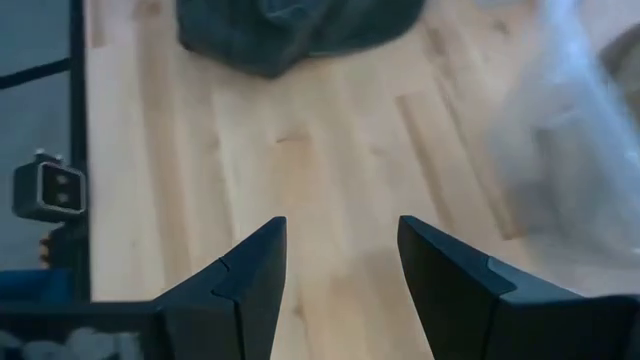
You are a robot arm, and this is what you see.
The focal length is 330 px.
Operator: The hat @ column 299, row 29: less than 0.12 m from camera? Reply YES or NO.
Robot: NO
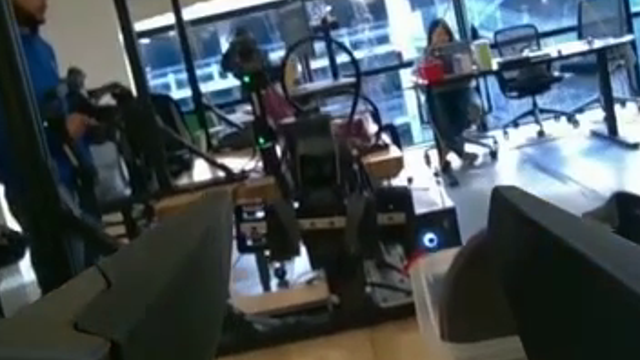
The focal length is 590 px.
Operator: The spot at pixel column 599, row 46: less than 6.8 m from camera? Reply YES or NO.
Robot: YES
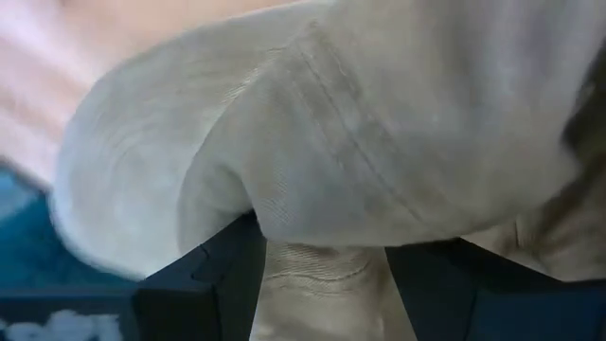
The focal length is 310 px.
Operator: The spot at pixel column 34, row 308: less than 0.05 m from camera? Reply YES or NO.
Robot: YES
